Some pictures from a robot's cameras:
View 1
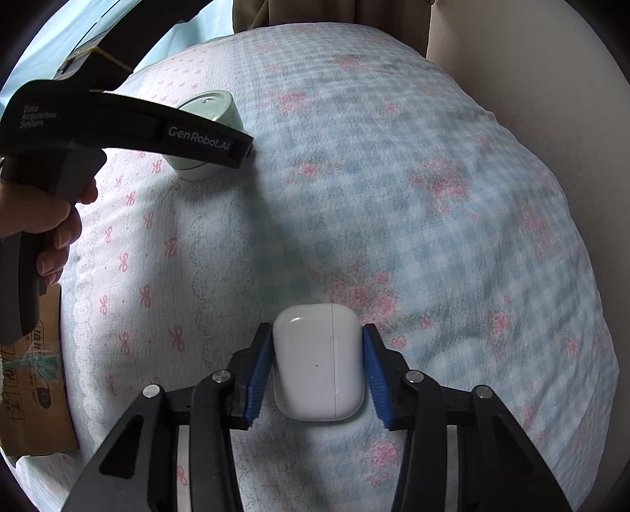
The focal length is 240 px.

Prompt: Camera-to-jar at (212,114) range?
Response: That's 133 mm.

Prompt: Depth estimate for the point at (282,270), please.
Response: It's 135 mm away.

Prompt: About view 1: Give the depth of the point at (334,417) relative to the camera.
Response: Roughly 100 mm.

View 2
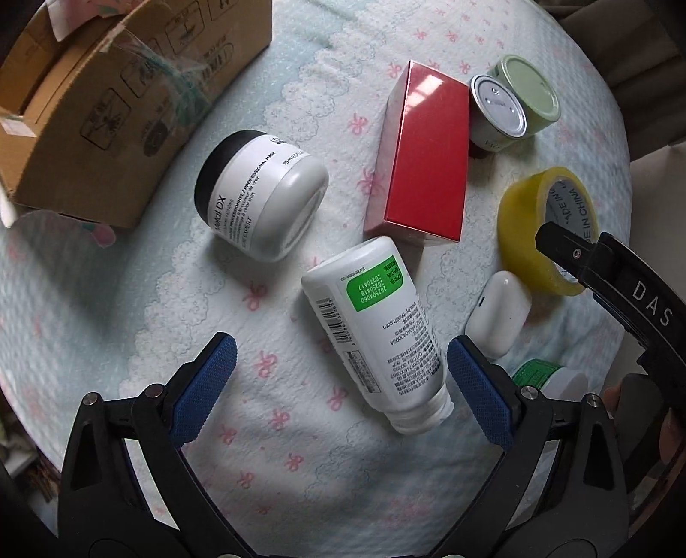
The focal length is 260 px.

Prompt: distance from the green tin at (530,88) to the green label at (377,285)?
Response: It's about 199 mm.

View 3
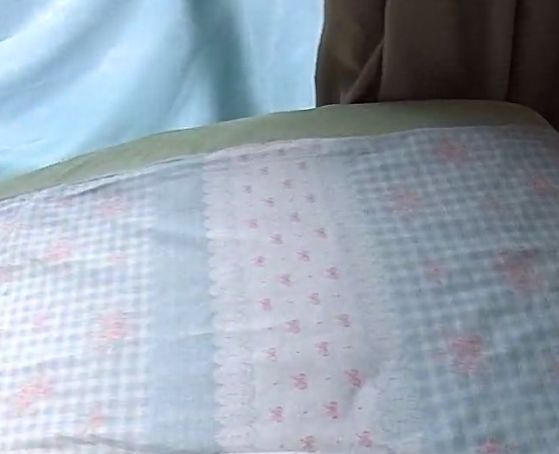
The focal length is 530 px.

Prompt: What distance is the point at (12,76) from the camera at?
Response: 898 mm from the camera.

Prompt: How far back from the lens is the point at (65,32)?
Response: 866 mm.

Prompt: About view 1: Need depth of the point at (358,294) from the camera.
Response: About 128 mm.

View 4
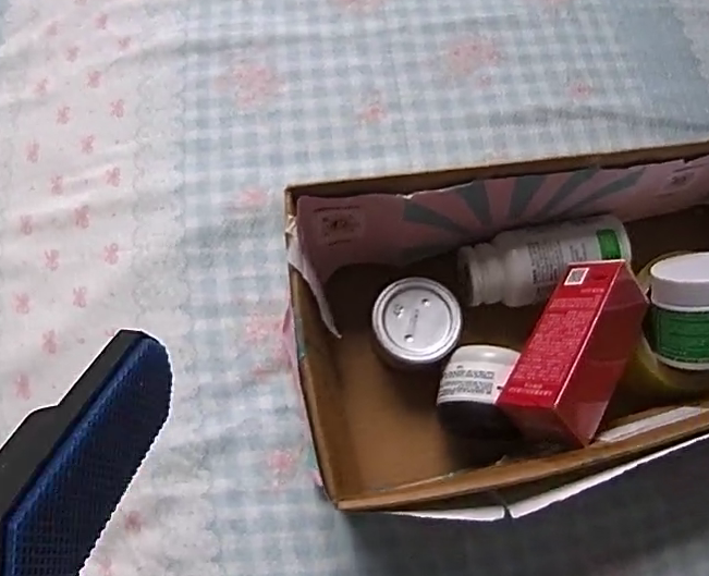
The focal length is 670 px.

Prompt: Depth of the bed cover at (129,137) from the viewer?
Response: 482 mm from the camera.

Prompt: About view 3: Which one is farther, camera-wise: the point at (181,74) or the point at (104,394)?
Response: The point at (181,74) is deeper.

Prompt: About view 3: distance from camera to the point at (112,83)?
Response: Maybe 950 mm.

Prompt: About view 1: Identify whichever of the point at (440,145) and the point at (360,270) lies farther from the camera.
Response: My answer is the point at (440,145).

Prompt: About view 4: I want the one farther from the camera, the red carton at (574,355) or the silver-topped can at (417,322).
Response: The silver-topped can is the farther one.

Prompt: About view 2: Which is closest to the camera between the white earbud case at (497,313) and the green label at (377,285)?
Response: That's the green label.

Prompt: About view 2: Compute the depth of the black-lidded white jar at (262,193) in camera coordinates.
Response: It's 93 mm away.

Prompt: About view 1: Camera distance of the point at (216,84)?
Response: I'd estimate 213 mm.

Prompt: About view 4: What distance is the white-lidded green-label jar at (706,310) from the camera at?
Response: 345 mm.

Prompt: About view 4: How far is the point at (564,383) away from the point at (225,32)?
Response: My estimate is 377 mm.

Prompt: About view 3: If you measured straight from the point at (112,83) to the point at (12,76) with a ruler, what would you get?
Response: Close to 195 mm.

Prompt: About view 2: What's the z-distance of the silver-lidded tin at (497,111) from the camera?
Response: 127 mm.

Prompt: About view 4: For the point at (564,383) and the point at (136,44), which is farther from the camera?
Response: The point at (136,44) is the farther one.

